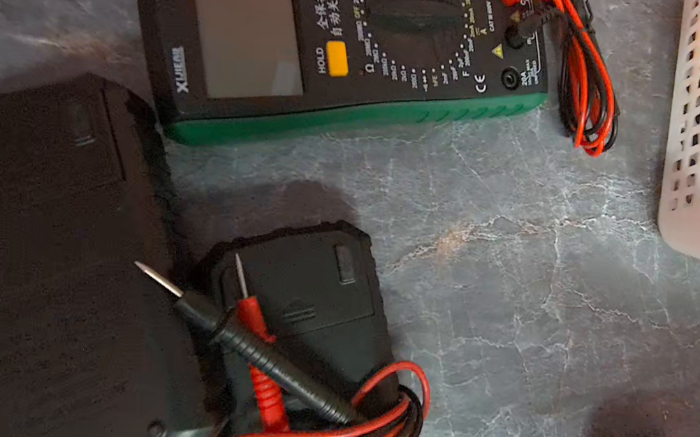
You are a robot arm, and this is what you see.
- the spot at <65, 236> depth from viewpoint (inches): 6.2
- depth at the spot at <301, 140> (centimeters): 21.7
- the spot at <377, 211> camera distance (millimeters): 221
